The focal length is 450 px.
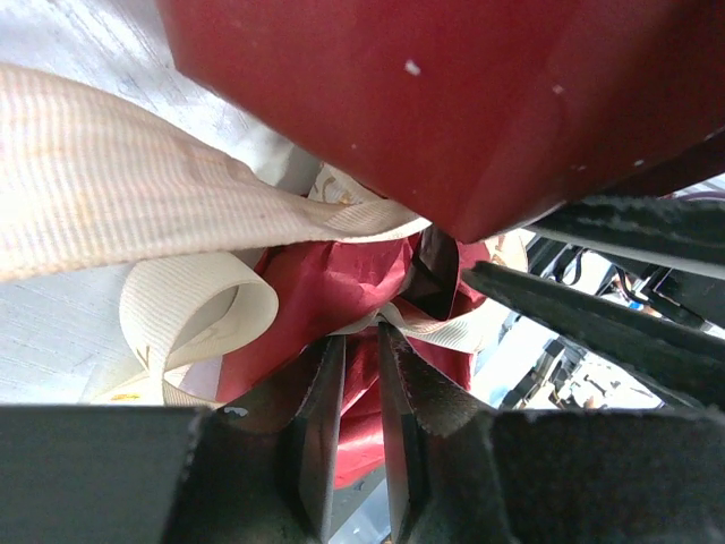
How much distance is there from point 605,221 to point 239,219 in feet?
0.19

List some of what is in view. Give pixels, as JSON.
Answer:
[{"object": "cream ribbon", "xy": [203, 306]}]

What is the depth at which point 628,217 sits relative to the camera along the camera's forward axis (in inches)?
2.62

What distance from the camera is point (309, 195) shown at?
0.394 ft

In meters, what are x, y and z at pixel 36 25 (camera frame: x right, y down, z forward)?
(-0.046, -0.036, 0.062)

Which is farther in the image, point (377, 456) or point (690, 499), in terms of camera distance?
point (377, 456)

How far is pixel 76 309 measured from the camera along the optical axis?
0.302 ft

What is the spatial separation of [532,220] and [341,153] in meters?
0.03

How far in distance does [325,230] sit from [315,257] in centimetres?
3.0

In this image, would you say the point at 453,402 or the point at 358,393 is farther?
the point at 358,393

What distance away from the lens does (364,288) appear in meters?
0.12

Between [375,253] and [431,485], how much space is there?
0.07 metres

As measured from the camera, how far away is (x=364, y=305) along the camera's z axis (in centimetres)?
11.9

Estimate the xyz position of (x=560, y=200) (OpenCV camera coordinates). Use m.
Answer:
(0.030, -0.012, 0.068)

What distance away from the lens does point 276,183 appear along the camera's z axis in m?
0.11

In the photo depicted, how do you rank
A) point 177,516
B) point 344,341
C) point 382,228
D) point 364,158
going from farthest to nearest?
point 344,341, point 382,228, point 364,158, point 177,516

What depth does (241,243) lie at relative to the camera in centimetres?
7.0

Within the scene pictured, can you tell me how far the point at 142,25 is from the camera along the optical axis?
0.07m
